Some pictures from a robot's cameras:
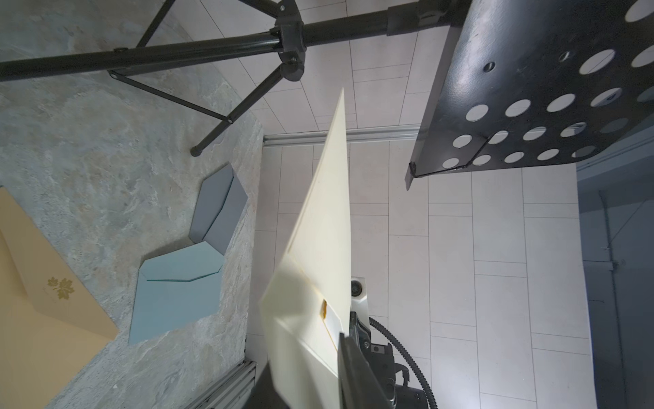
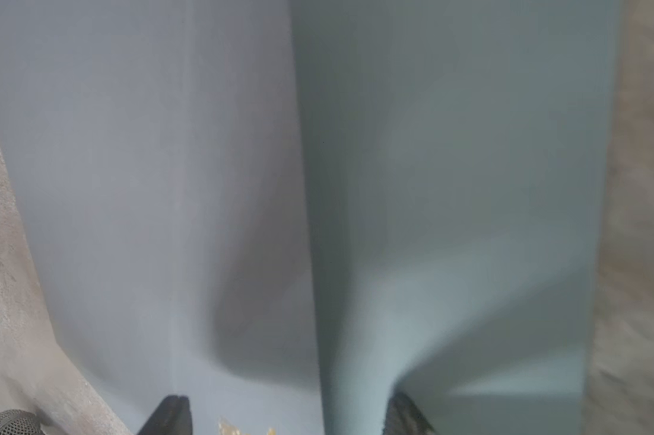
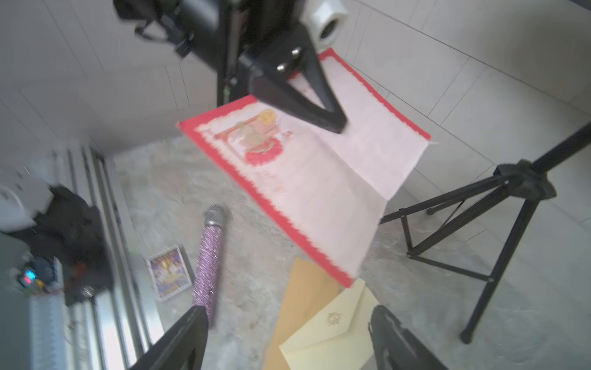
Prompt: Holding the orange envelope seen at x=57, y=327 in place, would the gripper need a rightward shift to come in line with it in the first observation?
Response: no

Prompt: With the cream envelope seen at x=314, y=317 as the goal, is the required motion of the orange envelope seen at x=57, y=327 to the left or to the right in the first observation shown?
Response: right

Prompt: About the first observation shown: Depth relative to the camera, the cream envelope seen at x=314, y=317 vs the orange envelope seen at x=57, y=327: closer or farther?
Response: closer

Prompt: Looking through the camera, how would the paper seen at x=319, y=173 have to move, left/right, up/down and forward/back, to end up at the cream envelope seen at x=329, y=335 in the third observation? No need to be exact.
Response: 6 centimeters right; 27 centimeters down; 26 centimeters forward

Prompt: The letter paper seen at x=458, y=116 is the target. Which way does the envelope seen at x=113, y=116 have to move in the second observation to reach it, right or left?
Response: right

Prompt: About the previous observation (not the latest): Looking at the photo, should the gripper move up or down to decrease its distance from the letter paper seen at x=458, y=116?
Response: up

